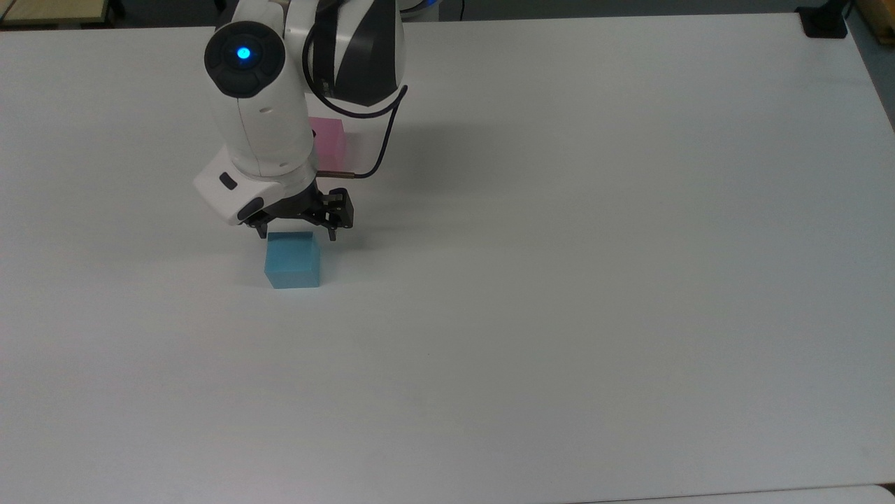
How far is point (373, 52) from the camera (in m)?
0.60
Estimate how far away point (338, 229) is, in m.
0.82
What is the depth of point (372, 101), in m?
0.64
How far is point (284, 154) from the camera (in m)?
0.61
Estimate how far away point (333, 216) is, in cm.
80.7
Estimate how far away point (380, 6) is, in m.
0.60
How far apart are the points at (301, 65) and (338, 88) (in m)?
0.04
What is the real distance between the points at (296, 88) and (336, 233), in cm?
30.2
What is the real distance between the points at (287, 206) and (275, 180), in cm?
7.1
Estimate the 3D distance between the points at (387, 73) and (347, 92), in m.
0.05
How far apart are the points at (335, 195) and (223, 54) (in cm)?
25.7
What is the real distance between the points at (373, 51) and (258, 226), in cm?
31.6
